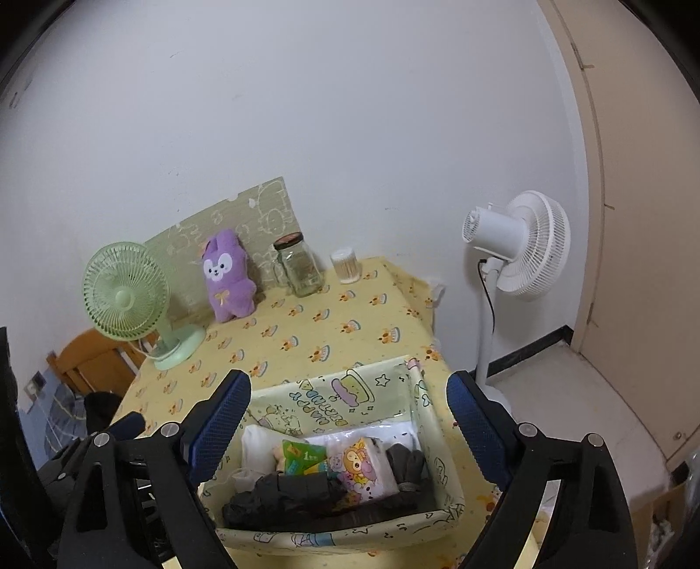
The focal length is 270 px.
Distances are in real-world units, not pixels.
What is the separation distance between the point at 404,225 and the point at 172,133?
69.1cm

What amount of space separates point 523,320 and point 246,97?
1217mm

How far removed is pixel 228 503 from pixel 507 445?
206 mm

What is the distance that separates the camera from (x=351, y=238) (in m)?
0.70

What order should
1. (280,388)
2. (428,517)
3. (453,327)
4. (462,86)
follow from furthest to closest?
(453,327), (462,86), (280,388), (428,517)

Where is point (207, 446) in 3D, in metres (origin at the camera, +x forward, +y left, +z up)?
(0.069, 0.046, -0.047)

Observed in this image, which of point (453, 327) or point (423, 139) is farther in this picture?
point (453, 327)

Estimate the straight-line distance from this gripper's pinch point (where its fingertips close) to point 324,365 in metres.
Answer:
0.29

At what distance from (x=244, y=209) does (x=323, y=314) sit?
351mm

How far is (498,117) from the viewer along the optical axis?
567 millimetres

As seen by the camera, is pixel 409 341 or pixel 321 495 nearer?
pixel 321 495

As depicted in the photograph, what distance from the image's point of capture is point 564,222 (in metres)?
0.45

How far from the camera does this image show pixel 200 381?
1.505ft

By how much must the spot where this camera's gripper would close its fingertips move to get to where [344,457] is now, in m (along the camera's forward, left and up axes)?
(0.054, 0.003, -0.085)

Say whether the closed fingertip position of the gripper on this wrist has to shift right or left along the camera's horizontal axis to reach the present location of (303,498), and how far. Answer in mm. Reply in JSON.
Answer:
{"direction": "left", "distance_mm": 32}

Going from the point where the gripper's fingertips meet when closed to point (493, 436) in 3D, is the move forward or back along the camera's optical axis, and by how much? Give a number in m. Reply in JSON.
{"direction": "back", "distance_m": 0.060}

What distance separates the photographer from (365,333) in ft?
1.47

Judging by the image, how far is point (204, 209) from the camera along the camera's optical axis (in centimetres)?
61.2

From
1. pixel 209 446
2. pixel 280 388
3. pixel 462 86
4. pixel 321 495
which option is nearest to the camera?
pixel 209 446

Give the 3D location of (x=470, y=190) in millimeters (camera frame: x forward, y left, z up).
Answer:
(672, -353, 314)

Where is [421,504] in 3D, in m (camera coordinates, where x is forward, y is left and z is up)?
(0.170, -0.061, -0.168)

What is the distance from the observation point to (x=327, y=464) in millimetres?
190

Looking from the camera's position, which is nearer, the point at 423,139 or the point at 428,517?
the point at 428,517

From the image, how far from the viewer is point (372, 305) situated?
1.695ft

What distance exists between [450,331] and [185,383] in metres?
0.82

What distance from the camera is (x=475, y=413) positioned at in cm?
8.4

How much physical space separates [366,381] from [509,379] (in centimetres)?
109.5
